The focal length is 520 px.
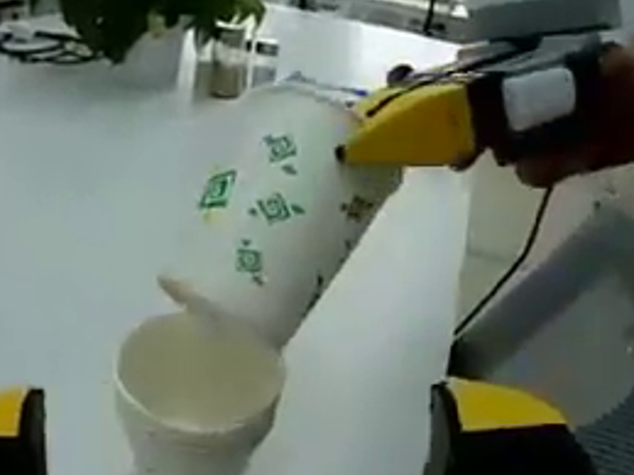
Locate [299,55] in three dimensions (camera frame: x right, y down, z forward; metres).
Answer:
(-0.036, -0.438, 1.196)

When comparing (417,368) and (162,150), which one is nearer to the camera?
(417,368)

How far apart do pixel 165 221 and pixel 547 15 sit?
0.39 metres

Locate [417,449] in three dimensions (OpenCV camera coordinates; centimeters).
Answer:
(6.9, 14.1, 31.9)

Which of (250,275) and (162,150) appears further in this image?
(162,150)

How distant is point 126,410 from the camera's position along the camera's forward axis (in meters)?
0.19

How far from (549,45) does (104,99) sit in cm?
70.3

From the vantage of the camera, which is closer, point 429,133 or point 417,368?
point 429,133

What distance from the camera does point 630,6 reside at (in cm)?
421.9

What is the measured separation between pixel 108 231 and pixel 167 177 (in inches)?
5.14

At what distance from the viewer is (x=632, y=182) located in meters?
2.96

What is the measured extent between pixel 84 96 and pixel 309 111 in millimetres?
683

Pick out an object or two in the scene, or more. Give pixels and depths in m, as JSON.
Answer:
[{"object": "upright cup", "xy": [199, 405], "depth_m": 0.222}, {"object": "printed cup", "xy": [272, 224], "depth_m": 0.172}]

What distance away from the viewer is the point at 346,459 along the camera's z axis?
0.30m

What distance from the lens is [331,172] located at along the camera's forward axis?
0.18 m

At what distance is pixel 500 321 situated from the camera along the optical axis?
15.28 inches

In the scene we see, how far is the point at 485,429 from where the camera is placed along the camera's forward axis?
0.09 m

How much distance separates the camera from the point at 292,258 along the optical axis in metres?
0.17
